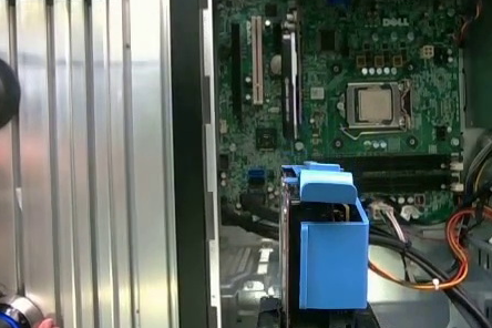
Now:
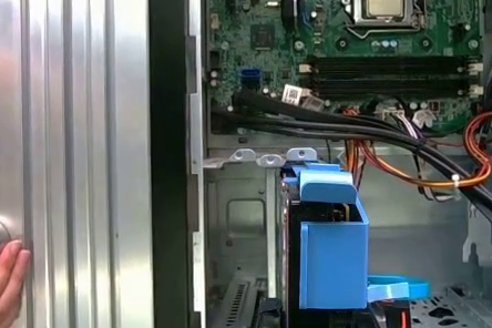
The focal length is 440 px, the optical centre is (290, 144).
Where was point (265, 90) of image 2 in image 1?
[269, 188]
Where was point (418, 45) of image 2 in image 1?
[405, 144]
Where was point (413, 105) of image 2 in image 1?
[401, 200]
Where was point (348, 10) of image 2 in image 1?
[342, 114]
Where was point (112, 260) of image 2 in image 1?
out of view
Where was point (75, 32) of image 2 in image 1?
[98, 130]
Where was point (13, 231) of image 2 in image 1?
[45, 309]
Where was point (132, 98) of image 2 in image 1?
[150, 190]
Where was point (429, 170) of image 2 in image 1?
[415, 269]
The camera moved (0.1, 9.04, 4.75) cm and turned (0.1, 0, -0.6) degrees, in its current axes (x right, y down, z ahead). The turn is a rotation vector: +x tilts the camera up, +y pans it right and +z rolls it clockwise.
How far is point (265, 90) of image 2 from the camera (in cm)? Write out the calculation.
Same point in image 1: (269, 188)
Lens distortion: small
With the camera's turn undone = (269, 188) rotated by (-0.1, 0, 0.6) degrees = (269, 189)
Disparity in y = 189 - 90 = 99 px
Pixels from centre = 189 - 144 = 45 px
Depth = (focal length * move down - pixels from centre * move ahead) / disparity = (440 * 9.04 - 45 * 4.75) / 99 = (3977.6 - 213.75) / 99 = 3763.85 / 99 = 38.0 cm
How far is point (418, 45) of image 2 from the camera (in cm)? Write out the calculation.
Same point in image 1: (405, 144)
Lens distortion: small
With the camera's turn undone = (405, 144) rotated by (-0.1, 0, 0.6) degrees = (405, 146)
Disparity in y = 146 - 45 = 101 px
Pixels from centre = 146 - 144 = 2 px
Depth = (focal length * move down - pixels from centre * move ahead) / disparity = (440 * 9.04 - 2 * 4.75) / 101 = (3977.6 - 9.5) / 101 = 3968.1 / 101 = 39.3 cm
